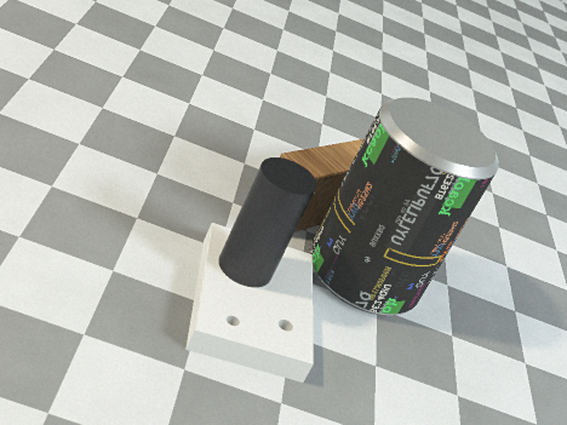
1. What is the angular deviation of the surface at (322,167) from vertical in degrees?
90°
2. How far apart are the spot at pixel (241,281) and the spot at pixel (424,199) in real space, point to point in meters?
0.106 m
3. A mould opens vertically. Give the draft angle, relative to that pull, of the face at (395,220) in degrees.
0°
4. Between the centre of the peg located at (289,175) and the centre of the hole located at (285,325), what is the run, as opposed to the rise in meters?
0.043 m
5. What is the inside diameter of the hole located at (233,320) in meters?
0.007 m
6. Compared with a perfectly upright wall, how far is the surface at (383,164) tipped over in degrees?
0°
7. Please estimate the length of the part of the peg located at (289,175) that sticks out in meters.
0.063 m
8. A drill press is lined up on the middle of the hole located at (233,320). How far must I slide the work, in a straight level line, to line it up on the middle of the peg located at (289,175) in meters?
0.044 m
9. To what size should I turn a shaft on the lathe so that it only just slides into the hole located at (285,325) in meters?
0.008 m
